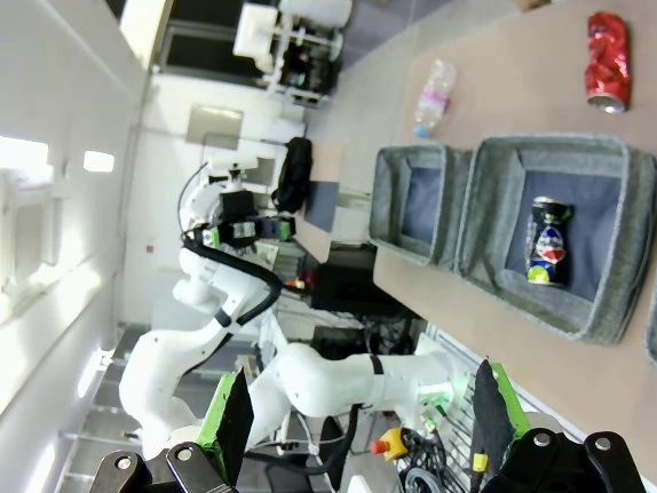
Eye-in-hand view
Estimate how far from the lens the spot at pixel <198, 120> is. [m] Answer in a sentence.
The estimated depth of the spot at pixel <198, 120> from the camera is 5.827 m.
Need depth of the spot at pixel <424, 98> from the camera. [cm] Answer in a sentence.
From the viewpoint of this photo, the spot at pixel <424, 98> is 83.8 cm away.
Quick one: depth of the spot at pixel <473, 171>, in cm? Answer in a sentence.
Looking through the camera, the spot at pixel <473, 171> is about 60.4 cm away.
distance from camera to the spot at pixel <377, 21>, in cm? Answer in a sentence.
The depth of the spot at pixel <377, 21> is 394.8 cm.
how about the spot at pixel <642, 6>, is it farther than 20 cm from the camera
yes
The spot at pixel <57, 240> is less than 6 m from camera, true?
yes
